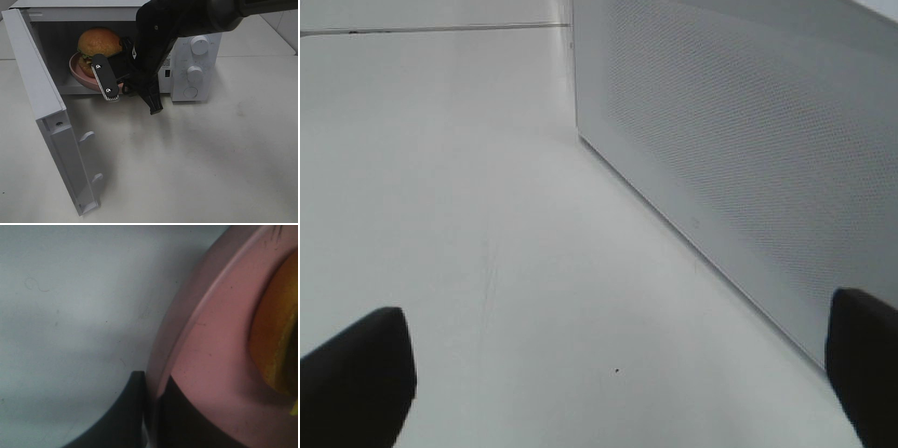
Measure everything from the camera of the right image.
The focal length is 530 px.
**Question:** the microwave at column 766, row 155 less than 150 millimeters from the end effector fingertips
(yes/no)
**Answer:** no

